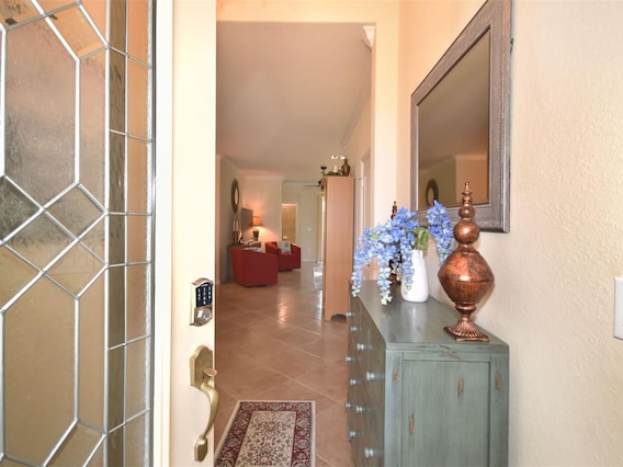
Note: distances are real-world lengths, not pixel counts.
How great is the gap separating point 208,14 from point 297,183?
9.81 metres

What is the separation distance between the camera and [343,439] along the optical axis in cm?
177

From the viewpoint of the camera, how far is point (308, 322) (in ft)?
12.9

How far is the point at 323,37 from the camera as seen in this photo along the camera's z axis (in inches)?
104

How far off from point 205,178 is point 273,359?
2.51m

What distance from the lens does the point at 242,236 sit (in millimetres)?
8483

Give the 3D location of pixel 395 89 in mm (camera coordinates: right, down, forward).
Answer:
(664, -1143, 2307)

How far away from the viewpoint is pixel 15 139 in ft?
1.44

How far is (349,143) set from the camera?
16.8 feet

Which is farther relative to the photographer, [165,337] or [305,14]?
[305,14]

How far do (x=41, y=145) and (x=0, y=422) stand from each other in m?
0.42

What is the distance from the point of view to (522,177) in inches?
35.4

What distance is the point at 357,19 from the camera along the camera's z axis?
2412 millimetres

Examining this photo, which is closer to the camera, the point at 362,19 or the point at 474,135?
the point at 474,135

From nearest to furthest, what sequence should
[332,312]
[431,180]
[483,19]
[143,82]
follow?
[143,82] < [483,19] < [431,180] < [332,312]

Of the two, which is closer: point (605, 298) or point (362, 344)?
point (605, 298)

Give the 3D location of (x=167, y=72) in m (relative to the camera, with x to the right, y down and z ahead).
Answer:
(-0.31, -0.35, 0.63)

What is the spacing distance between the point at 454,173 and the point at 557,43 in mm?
617

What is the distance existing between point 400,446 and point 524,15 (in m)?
1.36

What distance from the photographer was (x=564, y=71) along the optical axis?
0.74 metres

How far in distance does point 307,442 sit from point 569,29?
215 cm

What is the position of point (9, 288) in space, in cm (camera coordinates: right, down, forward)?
(-45, 8, 43)

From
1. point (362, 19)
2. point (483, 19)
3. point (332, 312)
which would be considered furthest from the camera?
point (332, 312)
